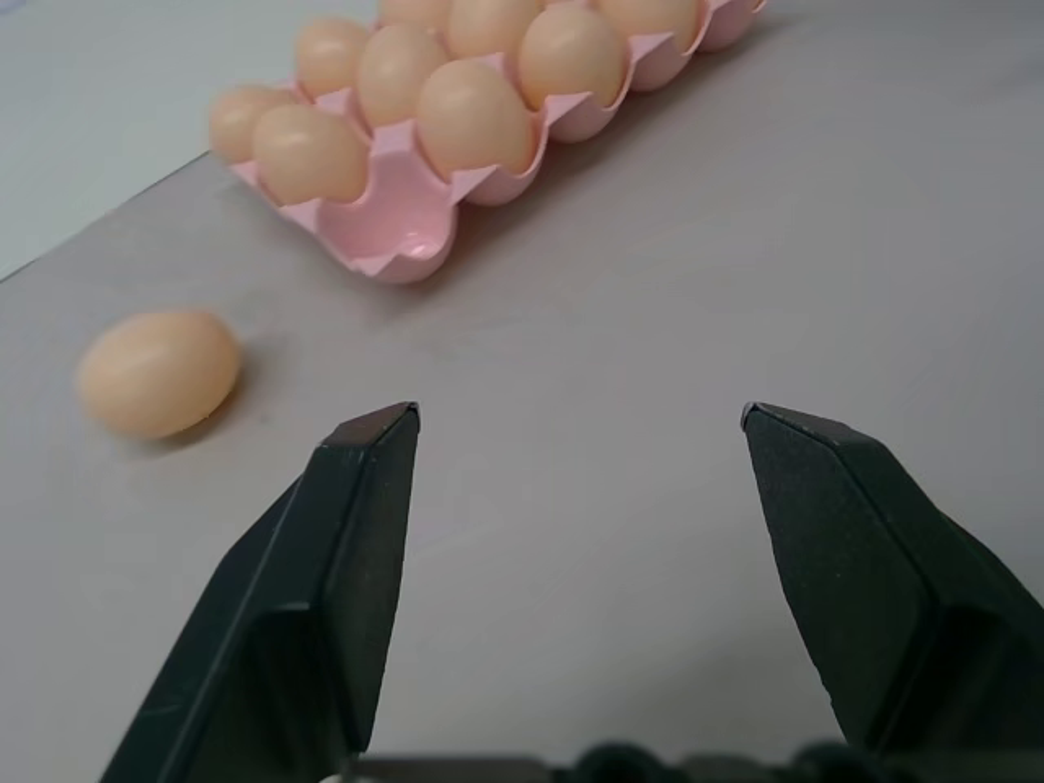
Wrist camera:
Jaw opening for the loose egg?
4.9 cm

